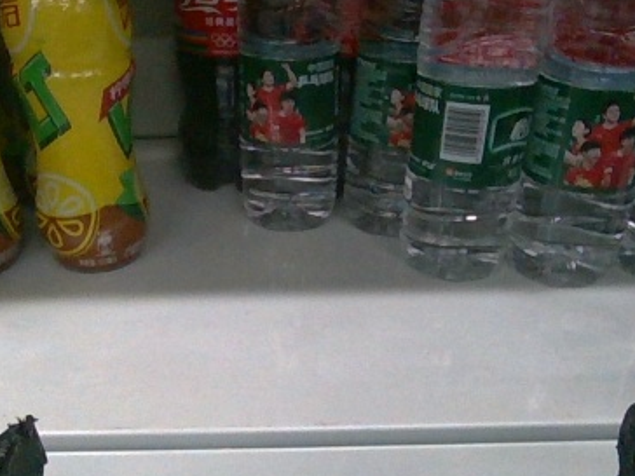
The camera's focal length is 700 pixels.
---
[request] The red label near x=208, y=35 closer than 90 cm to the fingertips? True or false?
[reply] true
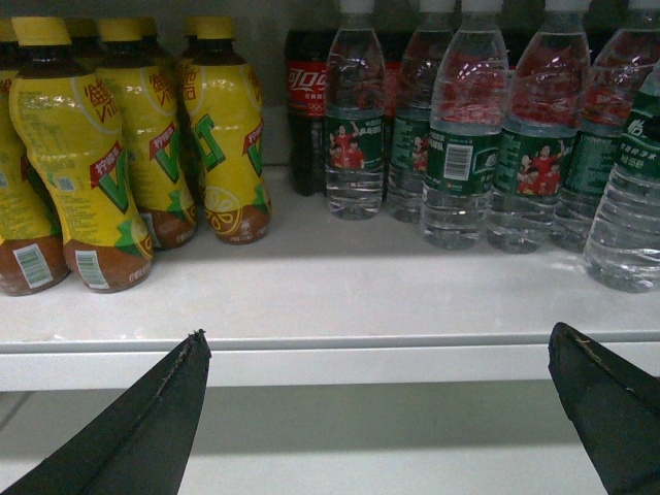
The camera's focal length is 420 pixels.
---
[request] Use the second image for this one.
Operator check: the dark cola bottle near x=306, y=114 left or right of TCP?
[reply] left
